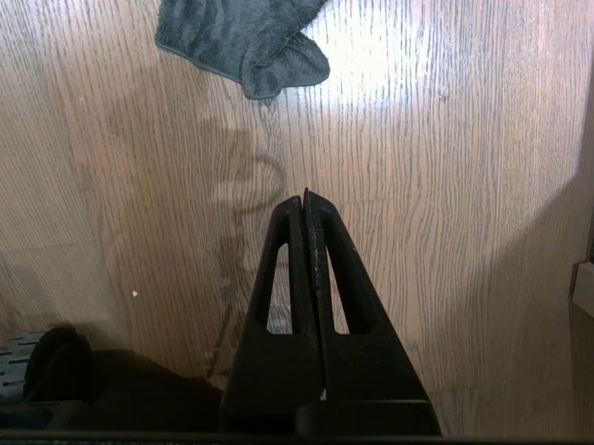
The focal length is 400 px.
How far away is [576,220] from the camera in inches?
20.84

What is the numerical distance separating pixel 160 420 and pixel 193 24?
1.457ft

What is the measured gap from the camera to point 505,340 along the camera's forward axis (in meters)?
0.58

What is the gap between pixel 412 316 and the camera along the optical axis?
556 mm

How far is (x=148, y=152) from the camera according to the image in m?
0.45

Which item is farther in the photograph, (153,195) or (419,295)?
(419,295)

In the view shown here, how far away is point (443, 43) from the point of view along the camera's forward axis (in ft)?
1.45

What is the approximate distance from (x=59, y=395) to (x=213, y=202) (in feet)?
0.95

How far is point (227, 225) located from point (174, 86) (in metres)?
0.17

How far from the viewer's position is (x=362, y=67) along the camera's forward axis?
44.2cm

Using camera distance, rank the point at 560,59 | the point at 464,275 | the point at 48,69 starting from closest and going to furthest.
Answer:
the point at 48,69 < the point at 560,59 < the point at 464,275

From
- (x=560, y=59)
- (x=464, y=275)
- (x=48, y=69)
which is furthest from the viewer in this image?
(x=464, y=275)

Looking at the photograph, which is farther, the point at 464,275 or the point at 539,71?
the point at 464,275

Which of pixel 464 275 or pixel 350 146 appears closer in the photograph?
pixel 350 146

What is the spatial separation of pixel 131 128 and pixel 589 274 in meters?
0.60

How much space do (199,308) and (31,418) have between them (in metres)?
0.22

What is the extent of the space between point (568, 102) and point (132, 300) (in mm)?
589

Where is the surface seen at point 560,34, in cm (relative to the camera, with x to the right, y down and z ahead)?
(28.8, -20.6, 45.1)

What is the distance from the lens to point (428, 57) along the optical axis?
1.460 ft

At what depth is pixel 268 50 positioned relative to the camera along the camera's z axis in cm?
38.9

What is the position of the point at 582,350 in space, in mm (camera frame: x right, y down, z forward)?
(414, 188, 602)

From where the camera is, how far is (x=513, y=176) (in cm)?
50.1

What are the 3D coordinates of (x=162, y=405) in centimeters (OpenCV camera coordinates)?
(-16.8, 22.6, 47.3)
